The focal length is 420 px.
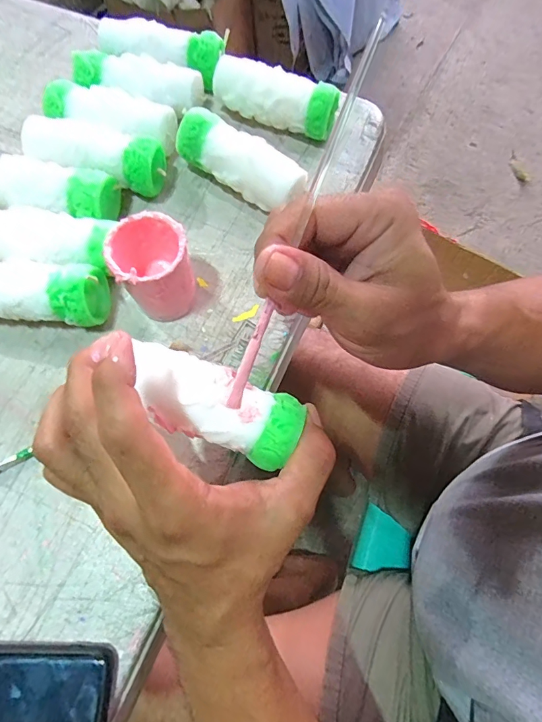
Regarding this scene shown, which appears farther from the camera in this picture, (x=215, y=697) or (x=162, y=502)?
(x=215, y=697)

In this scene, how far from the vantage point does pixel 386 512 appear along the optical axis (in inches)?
22.07

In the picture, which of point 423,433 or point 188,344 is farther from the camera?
point 423,433

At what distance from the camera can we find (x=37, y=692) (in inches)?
8.77

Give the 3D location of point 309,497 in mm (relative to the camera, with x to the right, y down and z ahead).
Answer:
(20, 70, 211)

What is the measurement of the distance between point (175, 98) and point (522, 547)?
17.02 inches

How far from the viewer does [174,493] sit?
0.573ft

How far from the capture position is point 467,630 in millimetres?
295

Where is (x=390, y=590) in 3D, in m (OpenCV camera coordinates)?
(0.139, 0.267, 0.482)

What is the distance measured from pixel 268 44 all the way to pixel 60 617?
1725 mm

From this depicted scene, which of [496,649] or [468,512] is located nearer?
[496,649]

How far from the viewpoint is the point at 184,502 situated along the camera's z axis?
178 mm

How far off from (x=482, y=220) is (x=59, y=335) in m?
1.32

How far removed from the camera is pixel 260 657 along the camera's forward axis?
21.7 centimetres

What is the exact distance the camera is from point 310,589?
75.7 cm

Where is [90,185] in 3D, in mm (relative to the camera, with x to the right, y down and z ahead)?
(-132, -129, 304)

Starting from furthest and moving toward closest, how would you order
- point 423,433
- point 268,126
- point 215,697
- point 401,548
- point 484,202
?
1. point 484,202
2. point 401,548
3. point 423,433
4. point 268,126
5. point 215,697

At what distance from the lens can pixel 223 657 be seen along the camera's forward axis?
0.21 m

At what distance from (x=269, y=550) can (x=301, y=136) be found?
33.8cm

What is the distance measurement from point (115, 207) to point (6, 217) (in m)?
0.08

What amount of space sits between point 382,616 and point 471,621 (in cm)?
18.2

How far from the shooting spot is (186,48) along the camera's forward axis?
0.36 meters

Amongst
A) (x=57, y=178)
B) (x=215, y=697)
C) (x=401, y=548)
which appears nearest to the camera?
(x=215, y=697)
